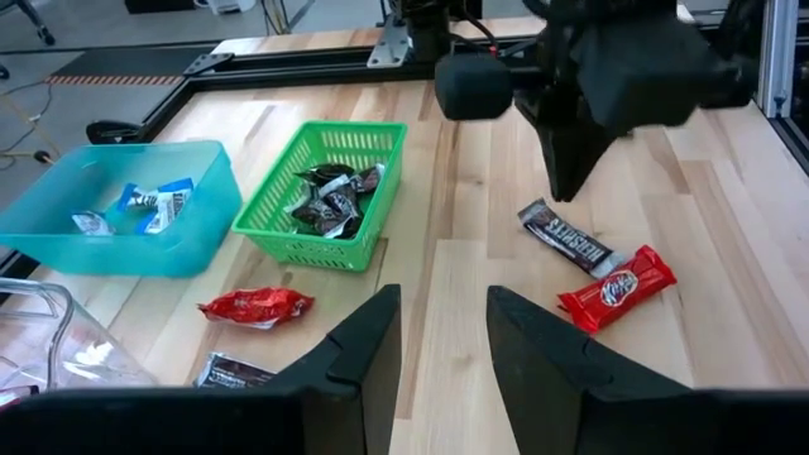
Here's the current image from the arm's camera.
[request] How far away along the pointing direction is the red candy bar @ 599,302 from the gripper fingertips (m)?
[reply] 0.160m
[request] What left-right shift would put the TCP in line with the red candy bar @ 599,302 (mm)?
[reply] 126mm right
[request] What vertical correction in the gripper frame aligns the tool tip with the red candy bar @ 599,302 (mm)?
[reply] 92mm down
